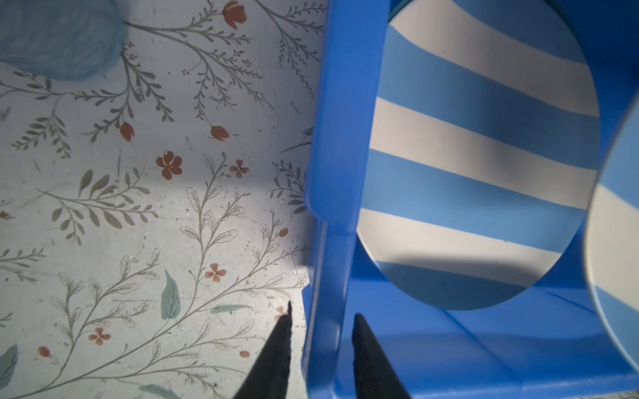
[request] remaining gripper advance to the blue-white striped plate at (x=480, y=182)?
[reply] Around 8.1 cm.
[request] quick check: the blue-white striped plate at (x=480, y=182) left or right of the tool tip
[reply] Right.
